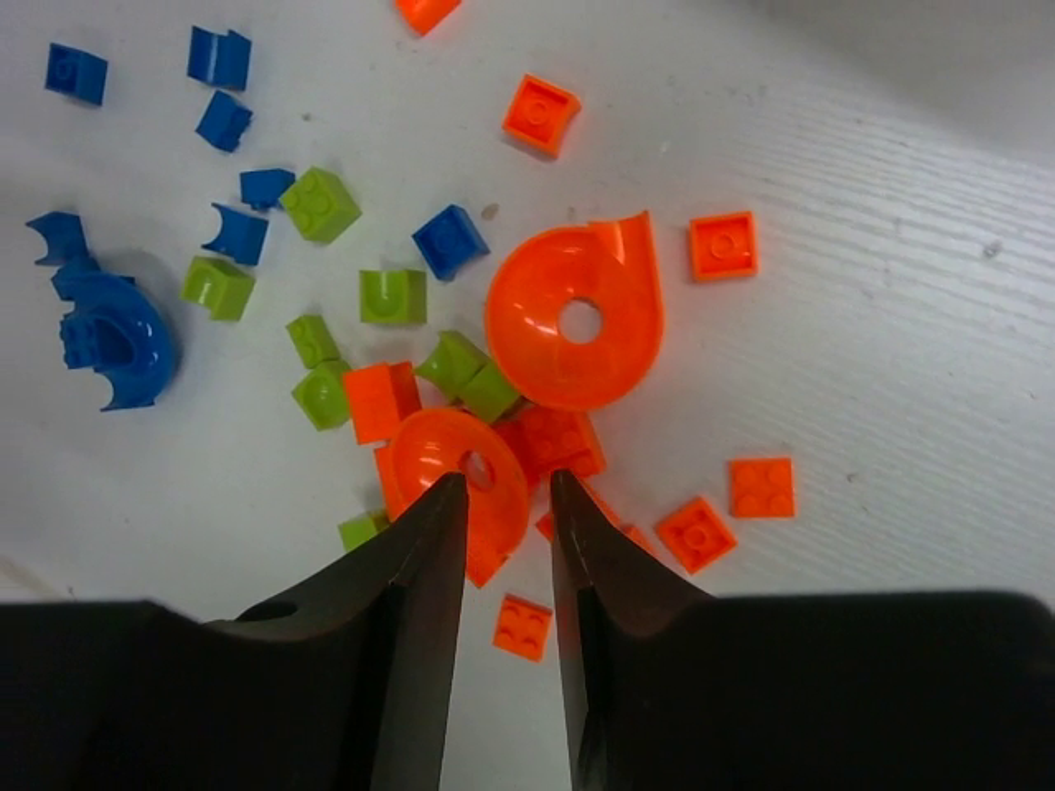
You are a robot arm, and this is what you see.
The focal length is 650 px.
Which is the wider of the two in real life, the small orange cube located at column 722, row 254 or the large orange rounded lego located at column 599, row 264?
large orange rounded lego

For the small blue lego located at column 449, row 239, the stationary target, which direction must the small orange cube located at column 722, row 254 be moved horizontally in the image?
left

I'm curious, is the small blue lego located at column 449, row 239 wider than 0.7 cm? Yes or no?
yes

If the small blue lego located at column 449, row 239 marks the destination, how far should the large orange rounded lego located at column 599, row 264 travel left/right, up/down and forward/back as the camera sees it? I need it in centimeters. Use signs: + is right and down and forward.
(-4.1, -1.1, +1.9)

